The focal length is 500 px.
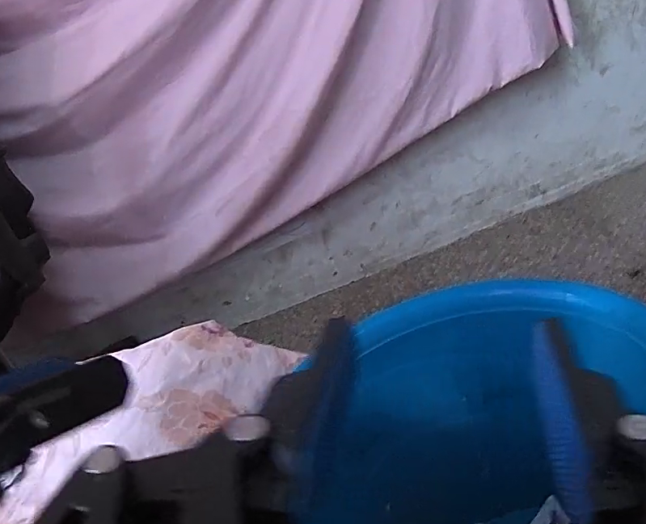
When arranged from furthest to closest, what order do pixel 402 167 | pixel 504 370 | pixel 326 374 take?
pixel 402 167 → pixel 504 370 → pixel 326 374

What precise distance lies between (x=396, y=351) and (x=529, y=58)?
0.874 meters

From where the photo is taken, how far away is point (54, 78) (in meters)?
0.927

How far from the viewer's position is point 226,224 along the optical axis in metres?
1.083

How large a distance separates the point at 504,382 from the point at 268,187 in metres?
0.788

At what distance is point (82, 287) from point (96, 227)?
17.4cm

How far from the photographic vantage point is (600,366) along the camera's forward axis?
10.73 inches

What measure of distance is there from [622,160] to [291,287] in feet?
3.152

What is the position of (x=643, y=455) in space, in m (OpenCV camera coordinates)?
(0.048, 0.033, 0.063)

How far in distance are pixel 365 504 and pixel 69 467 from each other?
0.214m

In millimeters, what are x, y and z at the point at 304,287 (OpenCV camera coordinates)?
(-48, 66, 1272)

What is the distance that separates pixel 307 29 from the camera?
0.929 m

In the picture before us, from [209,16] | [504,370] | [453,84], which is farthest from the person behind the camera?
[453,84]

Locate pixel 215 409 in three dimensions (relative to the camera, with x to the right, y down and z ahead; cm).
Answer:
(-7.4, 9.8, 31.6)

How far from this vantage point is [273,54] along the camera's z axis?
3.135ft

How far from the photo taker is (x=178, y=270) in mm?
1129

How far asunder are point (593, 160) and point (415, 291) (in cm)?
60.0

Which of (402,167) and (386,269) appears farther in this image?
(386,269)

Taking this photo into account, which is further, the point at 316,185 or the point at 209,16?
the point at 316,185

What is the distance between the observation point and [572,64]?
3.392 ft

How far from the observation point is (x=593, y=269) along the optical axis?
942 millimetres

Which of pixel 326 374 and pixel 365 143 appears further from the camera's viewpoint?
pixel 365 143

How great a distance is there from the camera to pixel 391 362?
345 millimetres
